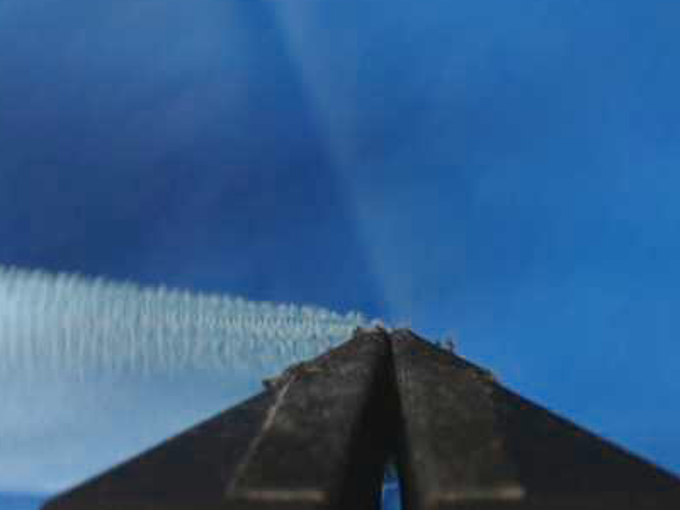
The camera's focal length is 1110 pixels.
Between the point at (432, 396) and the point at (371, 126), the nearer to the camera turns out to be the point at (432, 396).
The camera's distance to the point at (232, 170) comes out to 13 in.
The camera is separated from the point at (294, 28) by 13 in.
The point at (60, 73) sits 13 in from the camera.
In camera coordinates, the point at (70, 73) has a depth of 13 in.
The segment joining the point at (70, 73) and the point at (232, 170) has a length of 2 in.
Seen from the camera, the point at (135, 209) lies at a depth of 13 in.
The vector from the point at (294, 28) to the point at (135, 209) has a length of 3 in.
